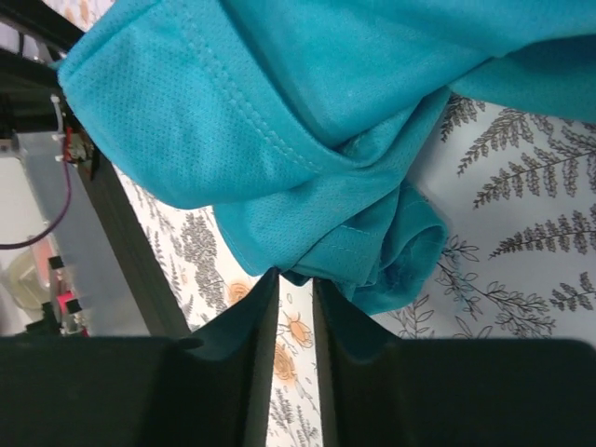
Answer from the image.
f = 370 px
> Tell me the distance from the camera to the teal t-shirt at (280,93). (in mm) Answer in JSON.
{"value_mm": 101}
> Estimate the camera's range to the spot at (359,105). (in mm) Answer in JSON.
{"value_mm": 99}
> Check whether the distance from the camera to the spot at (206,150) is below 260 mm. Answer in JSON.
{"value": true}
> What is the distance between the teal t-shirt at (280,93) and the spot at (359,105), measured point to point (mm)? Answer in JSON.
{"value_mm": 22}
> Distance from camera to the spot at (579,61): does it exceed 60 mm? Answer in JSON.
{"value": true}
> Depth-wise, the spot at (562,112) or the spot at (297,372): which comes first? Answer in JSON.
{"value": "spot at (562,112)"}
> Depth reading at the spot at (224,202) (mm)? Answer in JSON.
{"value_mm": 128}
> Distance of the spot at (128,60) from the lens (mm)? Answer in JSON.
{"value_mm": 100}
